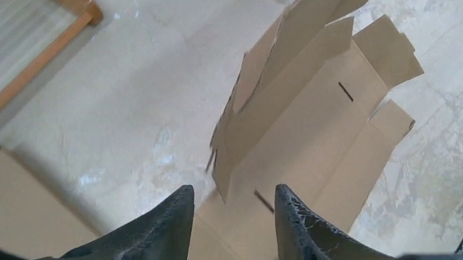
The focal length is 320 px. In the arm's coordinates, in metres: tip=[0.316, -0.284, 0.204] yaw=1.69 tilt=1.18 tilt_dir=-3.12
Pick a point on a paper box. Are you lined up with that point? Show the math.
Paper box: pixel (307, 123)
Going straight down, the gripper lands at: (203, 221)
Error right in the image ≈ 0.113 m
Error up in the image ≈ 0.110 m
Image right, in the arm's axes = (cos(yaw), sin(yaw)) = (cos(1.69), sin(1.69)) = (-0.119, 0.993)
Image up, in the arm's axes = (-sin(yaw), cos(yaw)) = (-0.993, -0.119)
Move = error right × image right + error up × image up = 0.113 × (-0.119, 0.993) + 0.110 × (-0.993, -0.119) = (-0.123, 0.099) m
Goal = tip + move = (0.316, -0.284) + (-0.123, 0.099) = (0.193, -0.185) m
Length of the move = √((-0.123)² + 0.099²) = 0.158 m
Lined up (within 0.02 m)? 0.158 ≥ 0.02, so no
